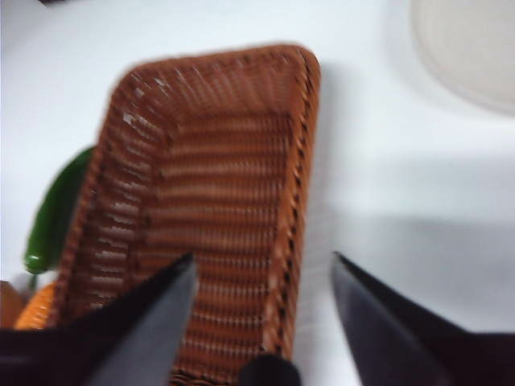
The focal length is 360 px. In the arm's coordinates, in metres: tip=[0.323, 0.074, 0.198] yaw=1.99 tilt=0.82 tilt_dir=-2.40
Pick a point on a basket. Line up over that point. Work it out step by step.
Basket: at (217, 200)
Going straight down, the gripper lands at: (335, 315)
Error right in the picture ~ -0.091 m
Error up in the picture ~ 0.092 m
Picture right, in the arm's axes = (cos(yaw), sin(yaw)) = (cos(1.99), sin(1.99)) = (-0.407, 0.913)
Picture up, in the arm's axes = (-sin(yaw), cos(yaw)) = (-0.913, -0.407)
Move = error right * picture right + error up * picture up = -0.091 * (-0.407, 0.913) + 0.092 * (-0.913, -0.407) = (-0.047, -0.121) m
New position = tip + move = (0.323, 0.074) + (-0.047, -0.121) = (0.276, -0.047) m
Length of the move = sqrt((-0.047)**2 + (-0.121)**2) = 0.130 m
Lined up already (within 0.02 m)? 0.130 >= 0.02, so no
